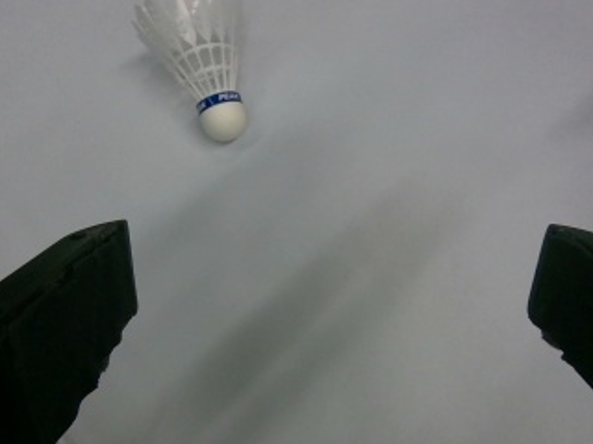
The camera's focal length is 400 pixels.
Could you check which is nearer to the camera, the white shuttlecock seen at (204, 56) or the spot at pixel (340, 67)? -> the white shuttlecock seen at (204, 56)
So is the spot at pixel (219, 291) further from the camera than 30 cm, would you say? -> no
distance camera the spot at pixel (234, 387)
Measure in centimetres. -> 19.7 cm
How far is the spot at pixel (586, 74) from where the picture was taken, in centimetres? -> 25.9 cm
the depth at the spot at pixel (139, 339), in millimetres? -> 202 mm
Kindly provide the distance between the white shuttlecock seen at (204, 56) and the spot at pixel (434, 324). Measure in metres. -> 0.187 m
